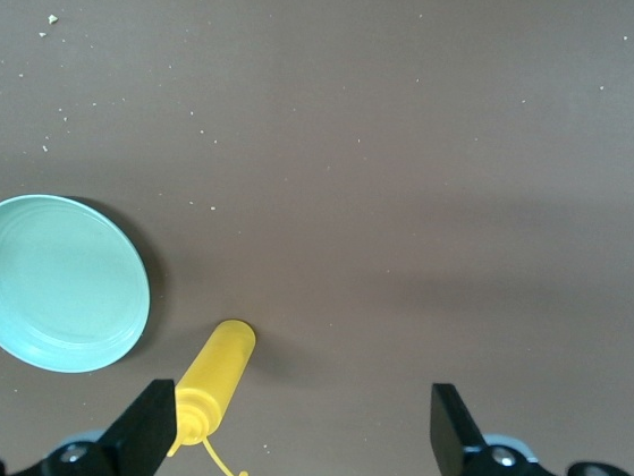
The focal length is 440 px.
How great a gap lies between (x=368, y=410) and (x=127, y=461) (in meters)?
0.42

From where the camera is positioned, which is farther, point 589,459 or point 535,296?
point 589,459

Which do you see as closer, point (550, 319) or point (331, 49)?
point (331, 49)

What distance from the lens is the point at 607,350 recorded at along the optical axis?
0.46 metres

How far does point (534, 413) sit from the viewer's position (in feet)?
1.60

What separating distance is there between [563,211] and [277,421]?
39.0 centimetres

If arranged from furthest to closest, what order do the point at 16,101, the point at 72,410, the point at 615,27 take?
the point at 72,410 → the point at 16,101 → the point at 615,27

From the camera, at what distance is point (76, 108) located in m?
0.44

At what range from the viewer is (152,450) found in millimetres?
134

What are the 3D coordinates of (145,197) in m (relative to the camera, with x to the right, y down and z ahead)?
(-0.176, -0.042, 0.457)

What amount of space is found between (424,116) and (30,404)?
22.17 inches

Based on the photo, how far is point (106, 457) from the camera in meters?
0.11

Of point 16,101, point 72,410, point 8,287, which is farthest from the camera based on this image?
point 72,410

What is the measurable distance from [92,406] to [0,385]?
11.2 cm

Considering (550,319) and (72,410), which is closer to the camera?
(550,319)

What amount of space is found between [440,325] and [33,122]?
467 millimetres

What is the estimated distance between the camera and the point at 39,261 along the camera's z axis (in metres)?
0.48

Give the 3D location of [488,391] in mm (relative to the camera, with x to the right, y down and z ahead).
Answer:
(192, 173, 484)

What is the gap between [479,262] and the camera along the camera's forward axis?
44.4cm

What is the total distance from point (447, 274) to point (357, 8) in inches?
10.70

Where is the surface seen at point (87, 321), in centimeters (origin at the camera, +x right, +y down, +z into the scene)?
(-25.5, 9.3, 49.8)

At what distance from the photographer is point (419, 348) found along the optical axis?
47.5 centimetres

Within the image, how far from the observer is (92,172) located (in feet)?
1.49
